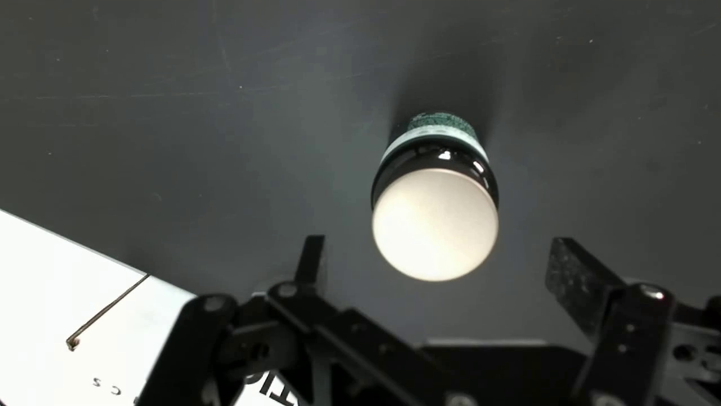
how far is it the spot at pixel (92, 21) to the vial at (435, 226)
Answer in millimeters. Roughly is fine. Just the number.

282

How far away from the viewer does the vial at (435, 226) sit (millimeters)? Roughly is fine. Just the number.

177

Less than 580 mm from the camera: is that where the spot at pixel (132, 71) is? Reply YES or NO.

YES

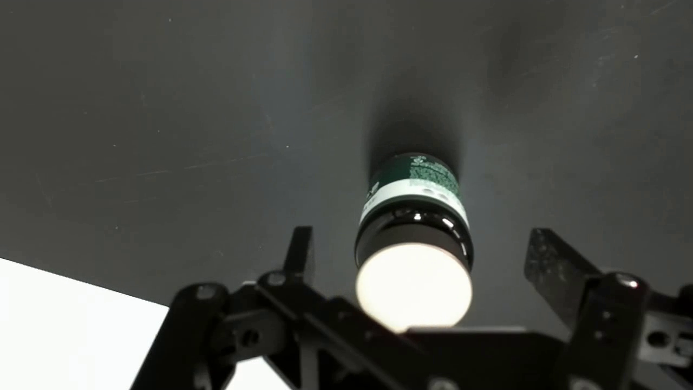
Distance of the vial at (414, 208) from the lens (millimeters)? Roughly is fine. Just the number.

220

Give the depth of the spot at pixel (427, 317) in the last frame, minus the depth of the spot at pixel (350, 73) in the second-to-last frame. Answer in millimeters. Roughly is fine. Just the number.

-67

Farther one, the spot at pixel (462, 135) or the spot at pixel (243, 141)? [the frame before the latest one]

spot at pixel (243, 141)

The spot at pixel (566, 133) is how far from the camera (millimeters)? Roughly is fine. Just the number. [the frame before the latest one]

268

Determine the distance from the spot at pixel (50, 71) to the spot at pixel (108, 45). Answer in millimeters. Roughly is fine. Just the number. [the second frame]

57

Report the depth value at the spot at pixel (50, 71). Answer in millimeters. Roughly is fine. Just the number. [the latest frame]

295

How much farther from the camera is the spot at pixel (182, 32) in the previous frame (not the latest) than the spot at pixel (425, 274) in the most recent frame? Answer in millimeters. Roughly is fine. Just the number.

82

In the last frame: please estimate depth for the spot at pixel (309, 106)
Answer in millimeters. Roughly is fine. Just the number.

277

